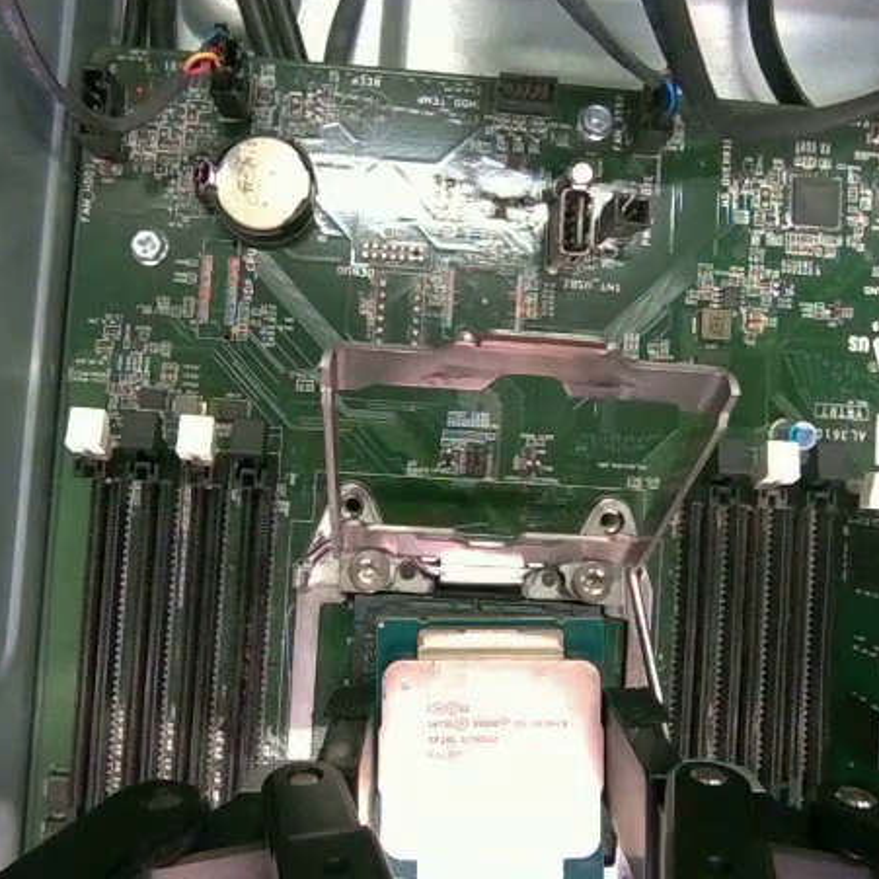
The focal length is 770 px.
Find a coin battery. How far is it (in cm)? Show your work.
Pixel: (264, 188)
Endpoints: (197, 191), (316, 191)
Span in the image = 316 - 197 = 119 px
True span ≈ 2.5 cm
Depth = focal length × true span / span in the image = 770 × 2.5 / 119 = 16.2 cm
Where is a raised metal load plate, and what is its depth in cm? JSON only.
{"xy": [527, 431], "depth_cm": 16.9}
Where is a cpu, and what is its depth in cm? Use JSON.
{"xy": [488, 753], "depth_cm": 14.5}
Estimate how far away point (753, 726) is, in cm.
16.6
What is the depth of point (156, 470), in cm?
15.4
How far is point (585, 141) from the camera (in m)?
0.173
